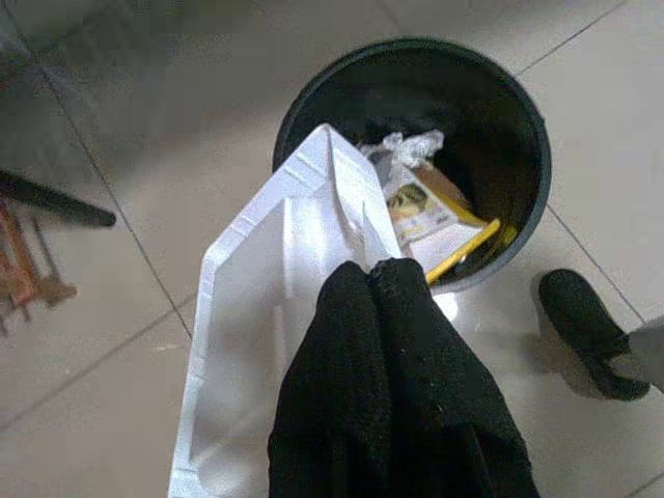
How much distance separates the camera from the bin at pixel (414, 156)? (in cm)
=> around 55.1 cm
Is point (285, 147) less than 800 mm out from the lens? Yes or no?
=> yes
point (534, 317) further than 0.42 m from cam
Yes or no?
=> yes
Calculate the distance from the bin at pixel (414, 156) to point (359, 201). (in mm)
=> around 423 mm
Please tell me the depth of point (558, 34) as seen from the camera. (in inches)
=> around 26.1 in
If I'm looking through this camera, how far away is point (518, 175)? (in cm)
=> around 42.2 cm
